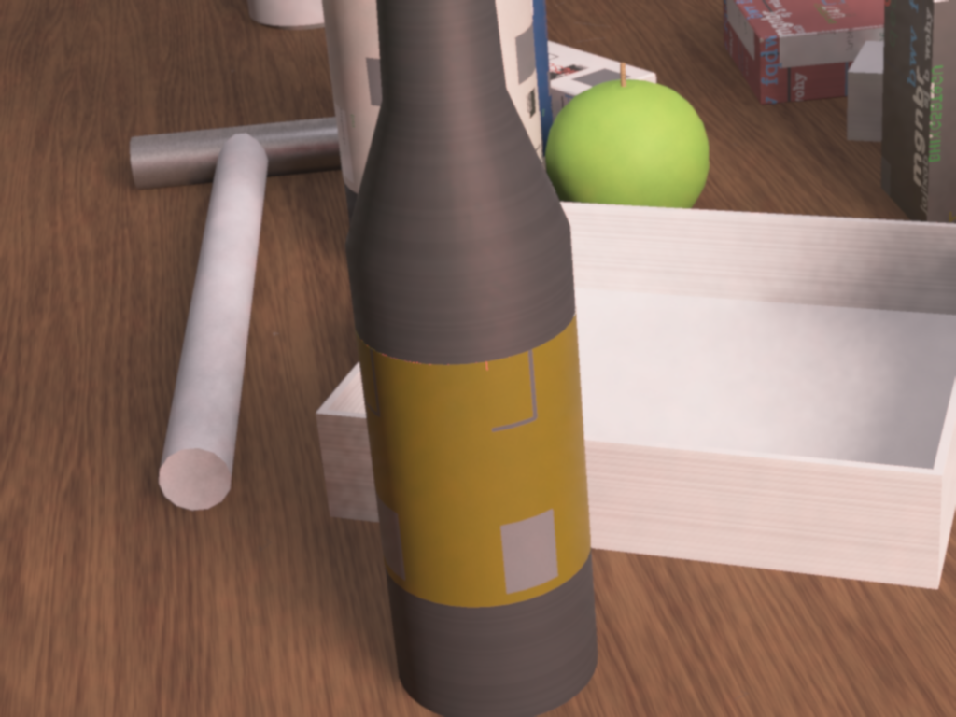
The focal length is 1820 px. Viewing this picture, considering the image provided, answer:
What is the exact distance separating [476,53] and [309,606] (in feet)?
0.684

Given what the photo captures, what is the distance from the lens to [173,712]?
0.533 metres

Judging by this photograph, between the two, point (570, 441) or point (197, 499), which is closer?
point (570, 441)

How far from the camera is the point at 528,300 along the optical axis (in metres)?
0.463

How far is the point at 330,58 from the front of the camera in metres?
0.767

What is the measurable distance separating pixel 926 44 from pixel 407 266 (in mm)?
377

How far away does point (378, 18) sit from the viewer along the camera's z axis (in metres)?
0.450

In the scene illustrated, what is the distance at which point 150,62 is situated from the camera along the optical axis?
3.657 ft

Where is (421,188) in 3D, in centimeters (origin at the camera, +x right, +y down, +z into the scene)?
(-1.4, -4.2, 45.2)

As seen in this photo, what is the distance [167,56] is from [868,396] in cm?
60.3

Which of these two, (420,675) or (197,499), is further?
(197,499)

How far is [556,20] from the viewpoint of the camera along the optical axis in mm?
1124

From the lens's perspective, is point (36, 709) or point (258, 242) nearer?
point (36, 709)

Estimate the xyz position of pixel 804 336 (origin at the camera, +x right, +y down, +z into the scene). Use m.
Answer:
(0.127, -0.009, 0.708)

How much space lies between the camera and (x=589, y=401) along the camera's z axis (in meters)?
0.675

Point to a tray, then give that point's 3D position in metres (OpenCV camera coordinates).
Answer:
(751, 378), at (0.102, 0.008, 0.681)

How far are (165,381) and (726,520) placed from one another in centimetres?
25.9

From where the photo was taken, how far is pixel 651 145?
2.542ft
